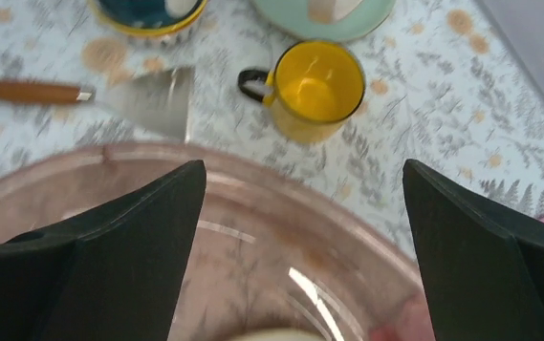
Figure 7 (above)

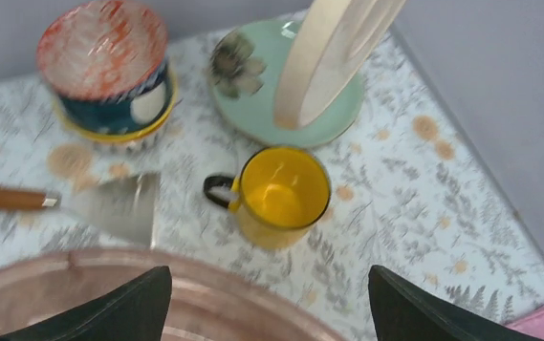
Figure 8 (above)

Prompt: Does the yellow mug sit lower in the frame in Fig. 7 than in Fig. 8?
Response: no

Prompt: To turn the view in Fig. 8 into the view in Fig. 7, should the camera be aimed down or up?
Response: down

